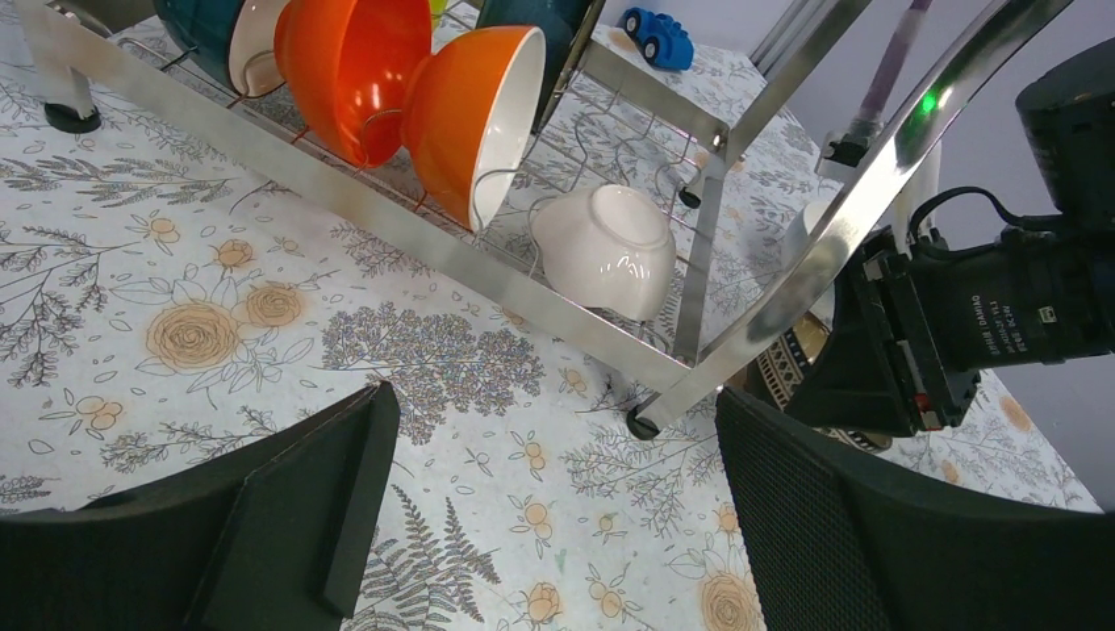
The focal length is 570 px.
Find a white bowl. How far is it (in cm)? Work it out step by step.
Pixel: (601, 229)
Edges: (531, 227), (673, 265)
Size in pixels = √((673 - 531)² + (265 - 227)²) = 147 px
Physical size ≈ 8.9 cm
Distance = focal length · physical size / size in pixels = 570 · 8.9 / 147 = 34.5 cm
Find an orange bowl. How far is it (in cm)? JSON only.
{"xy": [470, 105], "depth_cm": 27.5}
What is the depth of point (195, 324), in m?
0.285
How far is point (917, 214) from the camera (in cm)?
28.5
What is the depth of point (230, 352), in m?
0.285
